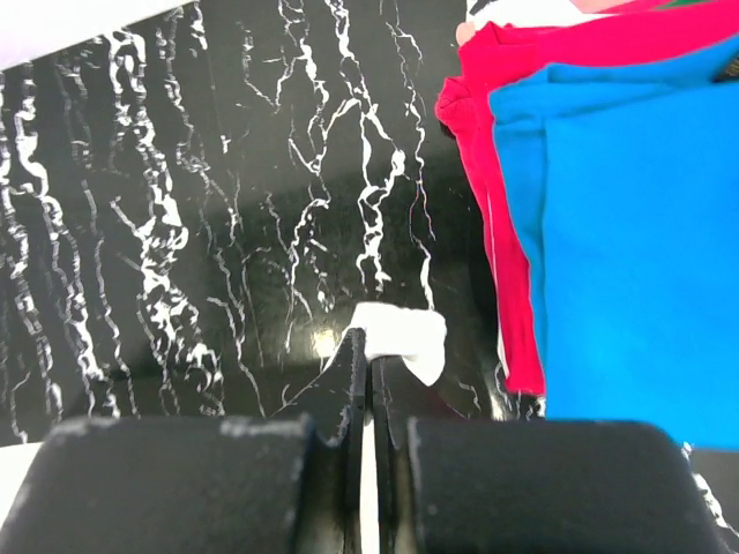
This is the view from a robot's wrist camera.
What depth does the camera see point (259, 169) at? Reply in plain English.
The depth is 40.1 cm.
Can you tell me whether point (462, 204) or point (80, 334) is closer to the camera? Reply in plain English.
Point (462, 204), it seems.
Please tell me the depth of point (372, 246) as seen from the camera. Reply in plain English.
I'd estimate 38.3 cm.
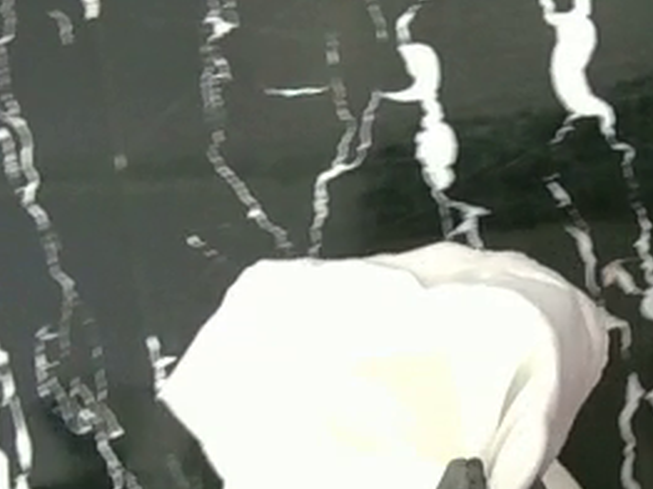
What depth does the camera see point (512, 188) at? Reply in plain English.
The depth is 18.7 cm.
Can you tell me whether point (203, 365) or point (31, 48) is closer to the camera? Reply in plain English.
Point (203, 365), it seems.
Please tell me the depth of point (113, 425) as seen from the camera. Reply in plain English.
I'd estimate 27.3 cm.
